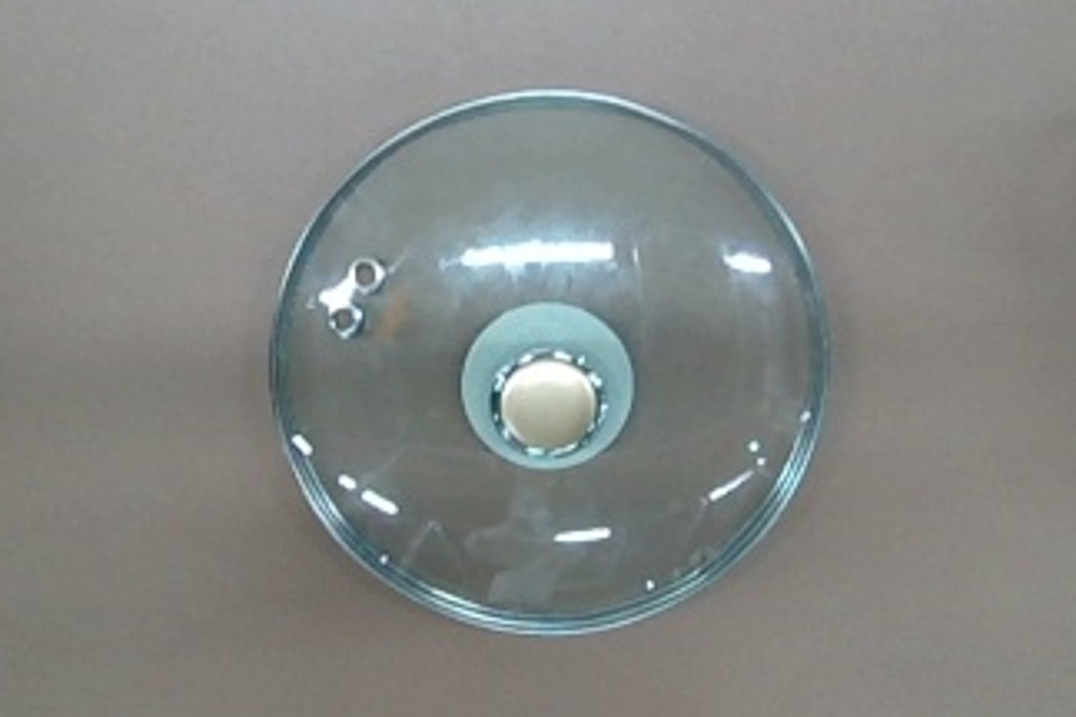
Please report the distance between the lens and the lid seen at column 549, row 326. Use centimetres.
51.6
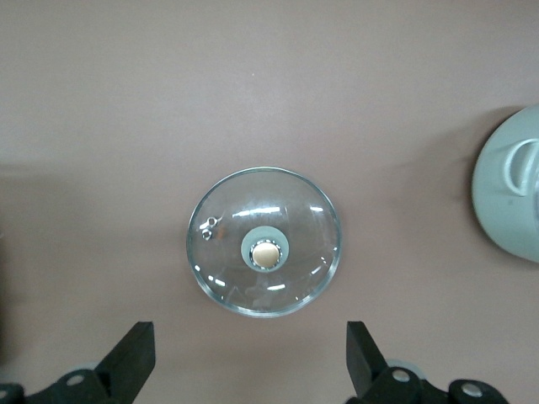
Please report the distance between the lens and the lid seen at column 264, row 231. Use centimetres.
45.9
